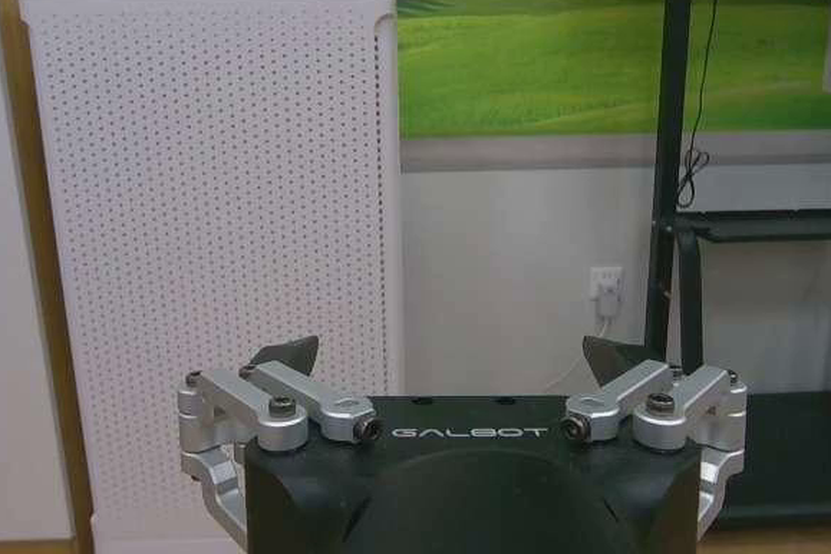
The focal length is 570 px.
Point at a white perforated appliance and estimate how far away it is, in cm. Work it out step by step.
Location: (213, 224)
Edges: (61, 263), (401, 255)
Apparent size = √((401 - 61)² + (263 - 255)²) = 340 px
Actual size ≈ 55.1 cm
Distance from the camera = focal length · actual size / apparent size = 570 · 55.1 / 340 = 92.4 cm
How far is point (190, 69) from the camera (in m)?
0.846
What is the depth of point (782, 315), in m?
1.472
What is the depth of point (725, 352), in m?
1.493
